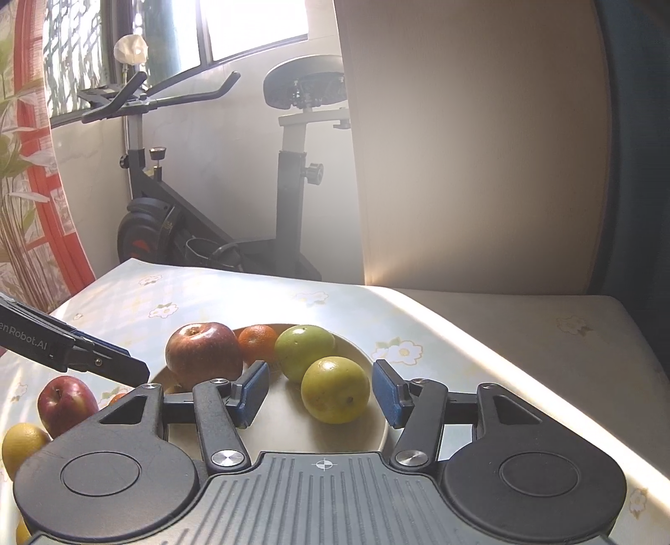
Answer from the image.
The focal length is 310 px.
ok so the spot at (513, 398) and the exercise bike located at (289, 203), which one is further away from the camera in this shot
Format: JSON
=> {"estimate": "exercise bike located at (289, 203)"}
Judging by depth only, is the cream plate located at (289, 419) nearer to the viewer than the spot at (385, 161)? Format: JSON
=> {"estimate": true}
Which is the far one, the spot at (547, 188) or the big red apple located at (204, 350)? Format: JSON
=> {"estimate": "spot at (547, 188)"}
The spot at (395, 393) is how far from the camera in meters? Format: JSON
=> {"estimate_m": 0.100}
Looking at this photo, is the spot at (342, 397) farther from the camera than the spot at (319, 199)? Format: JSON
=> {"estimate": false}
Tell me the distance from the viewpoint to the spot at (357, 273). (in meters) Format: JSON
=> {"estimate_m": 1.093}
